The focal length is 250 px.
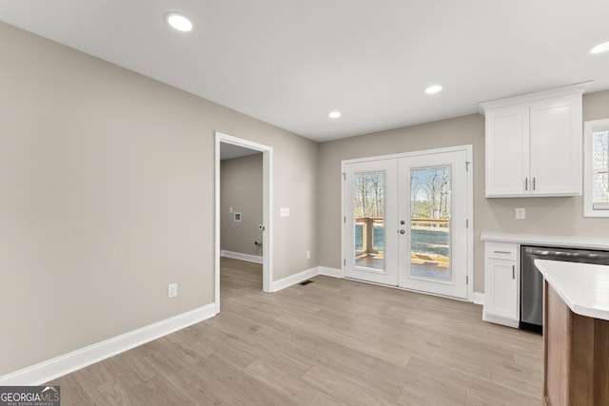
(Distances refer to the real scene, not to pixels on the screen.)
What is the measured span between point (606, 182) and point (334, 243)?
11.6ft

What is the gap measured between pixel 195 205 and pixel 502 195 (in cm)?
363

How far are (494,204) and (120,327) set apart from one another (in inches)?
173

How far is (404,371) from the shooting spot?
78.6 inches

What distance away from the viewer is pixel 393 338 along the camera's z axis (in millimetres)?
2502

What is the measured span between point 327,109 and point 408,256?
8.30 ft

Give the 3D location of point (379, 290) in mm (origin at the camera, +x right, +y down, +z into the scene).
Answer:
(1173, 1374, 3930)

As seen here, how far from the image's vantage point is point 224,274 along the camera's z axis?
4875 mm

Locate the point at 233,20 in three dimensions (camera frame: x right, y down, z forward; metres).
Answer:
(-0.49, -1.26, 1.73)

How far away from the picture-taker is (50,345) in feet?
6.23

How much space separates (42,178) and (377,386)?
9.60 feet

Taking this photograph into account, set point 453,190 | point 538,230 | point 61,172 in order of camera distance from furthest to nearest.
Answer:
point 453,190
point 538,230
point 61,172

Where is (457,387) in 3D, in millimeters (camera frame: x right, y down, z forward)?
(1114, 1346, 1825)

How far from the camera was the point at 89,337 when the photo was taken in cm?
209

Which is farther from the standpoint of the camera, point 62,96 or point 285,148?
point 285,148

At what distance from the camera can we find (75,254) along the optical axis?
2.02m

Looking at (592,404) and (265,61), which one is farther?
(265,61)

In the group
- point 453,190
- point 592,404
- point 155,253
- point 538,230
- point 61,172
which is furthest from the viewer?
point 453,190

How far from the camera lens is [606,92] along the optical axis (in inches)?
106

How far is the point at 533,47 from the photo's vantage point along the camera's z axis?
6.53 feet

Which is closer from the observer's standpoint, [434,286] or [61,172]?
[61,172]

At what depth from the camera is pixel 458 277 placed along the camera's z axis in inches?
139

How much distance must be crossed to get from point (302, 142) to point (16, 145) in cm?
348
